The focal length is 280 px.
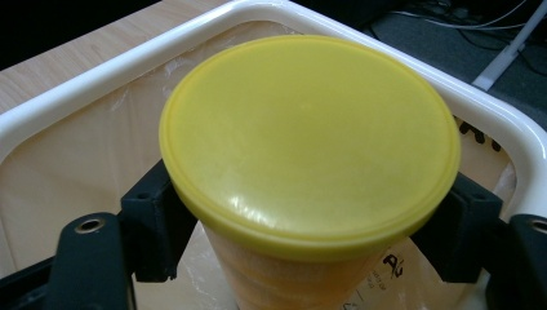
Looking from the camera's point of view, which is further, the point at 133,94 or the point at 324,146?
the point at 133,94

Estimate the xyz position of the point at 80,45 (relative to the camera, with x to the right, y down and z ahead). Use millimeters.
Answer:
(-271, -153, 392)

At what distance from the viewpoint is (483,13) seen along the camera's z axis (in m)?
1.530

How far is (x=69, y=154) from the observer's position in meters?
0.129

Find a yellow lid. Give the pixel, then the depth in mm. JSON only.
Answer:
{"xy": [310, 136], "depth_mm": 71}

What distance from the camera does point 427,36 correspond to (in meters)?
1.492

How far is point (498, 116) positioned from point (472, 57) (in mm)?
1645

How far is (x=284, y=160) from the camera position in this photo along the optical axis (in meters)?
0.066

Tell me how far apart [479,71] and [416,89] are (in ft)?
5.244

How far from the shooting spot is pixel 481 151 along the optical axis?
0.347 feet

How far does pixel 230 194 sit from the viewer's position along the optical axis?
0.061m

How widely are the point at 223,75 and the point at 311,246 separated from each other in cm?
5.6

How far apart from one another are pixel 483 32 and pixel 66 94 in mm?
1951

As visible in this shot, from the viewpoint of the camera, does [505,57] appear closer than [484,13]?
Yes

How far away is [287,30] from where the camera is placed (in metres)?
0.150

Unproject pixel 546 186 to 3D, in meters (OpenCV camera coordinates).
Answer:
(0.078, 0.009, 0.080)

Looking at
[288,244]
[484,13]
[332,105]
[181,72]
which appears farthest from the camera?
[484,13]

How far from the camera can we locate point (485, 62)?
4.449 feet

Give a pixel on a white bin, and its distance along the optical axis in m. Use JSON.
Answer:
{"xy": [97, 83], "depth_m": 0.120}
